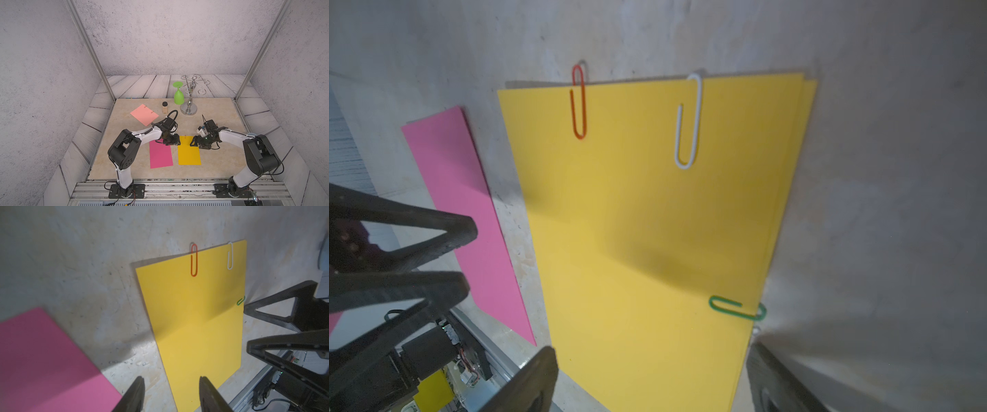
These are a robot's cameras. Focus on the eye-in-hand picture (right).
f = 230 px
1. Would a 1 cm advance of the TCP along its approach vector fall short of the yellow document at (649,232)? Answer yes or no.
yes
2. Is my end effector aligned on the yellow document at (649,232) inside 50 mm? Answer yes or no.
yes
